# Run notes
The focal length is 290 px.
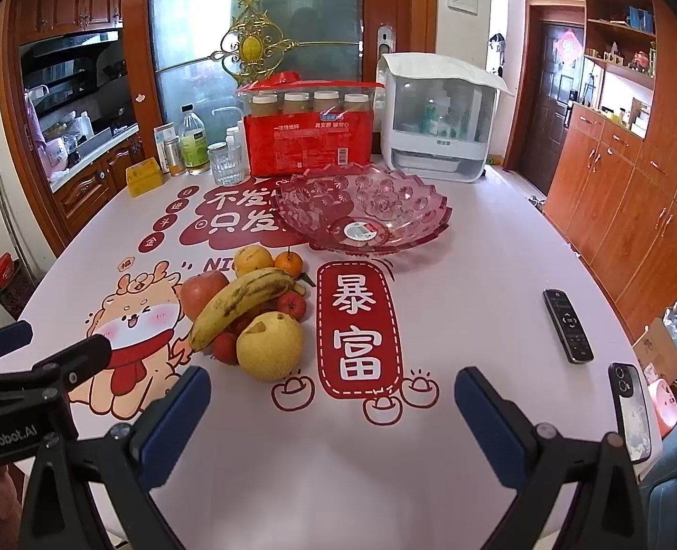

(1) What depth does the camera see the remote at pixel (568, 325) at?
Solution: About 31.2 cm.
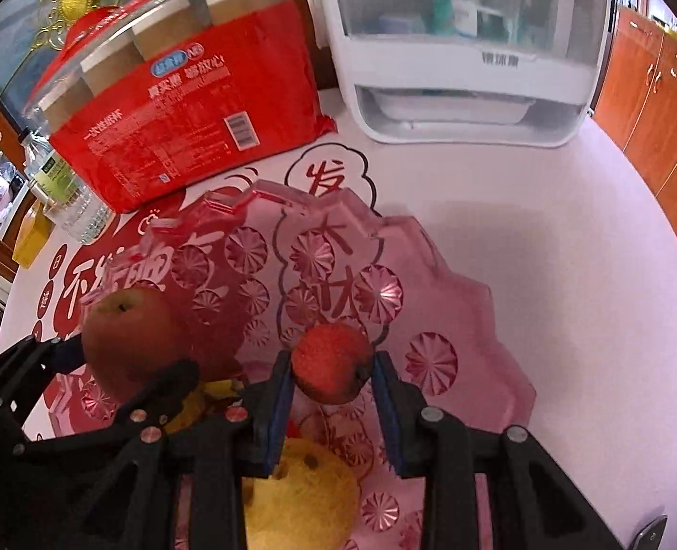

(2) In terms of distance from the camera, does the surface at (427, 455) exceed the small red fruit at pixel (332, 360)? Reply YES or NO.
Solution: NO.
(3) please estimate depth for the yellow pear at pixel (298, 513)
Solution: About 8.3 cm.
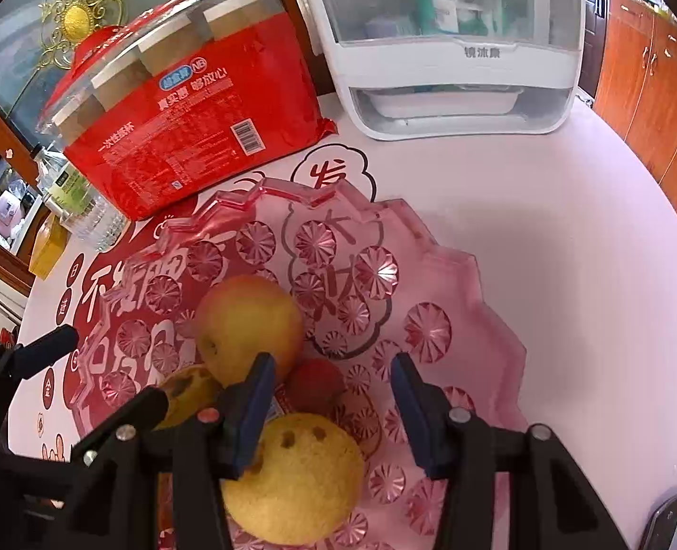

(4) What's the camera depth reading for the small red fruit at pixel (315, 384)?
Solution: About 14.6 cm.
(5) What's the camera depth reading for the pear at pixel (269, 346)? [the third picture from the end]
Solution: About 26.0 cm.
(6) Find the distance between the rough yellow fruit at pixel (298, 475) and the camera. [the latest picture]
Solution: About 9.6 cm.
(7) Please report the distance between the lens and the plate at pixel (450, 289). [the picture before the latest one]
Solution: About 11.7 cm.
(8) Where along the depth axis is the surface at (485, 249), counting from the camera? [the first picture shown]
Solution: About 45.8 cm.
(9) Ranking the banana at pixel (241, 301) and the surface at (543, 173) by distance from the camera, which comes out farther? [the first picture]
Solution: The surface at (543, 173).
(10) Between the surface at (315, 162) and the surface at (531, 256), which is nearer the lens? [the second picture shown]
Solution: The surface at (531, 256).
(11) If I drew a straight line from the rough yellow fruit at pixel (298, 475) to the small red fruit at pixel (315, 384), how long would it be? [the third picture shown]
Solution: About 5.5 cm.
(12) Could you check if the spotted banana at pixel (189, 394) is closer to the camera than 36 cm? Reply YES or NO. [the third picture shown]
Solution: YES.
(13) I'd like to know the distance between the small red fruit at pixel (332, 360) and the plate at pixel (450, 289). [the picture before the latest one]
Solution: About 5.8 cm.
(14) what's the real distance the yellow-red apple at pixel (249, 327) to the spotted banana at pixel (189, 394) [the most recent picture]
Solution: About 7.6 cm.
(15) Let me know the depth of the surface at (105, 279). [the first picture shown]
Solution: About 39.6 cm.
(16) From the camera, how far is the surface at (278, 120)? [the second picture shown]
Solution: About 24.4 cm.
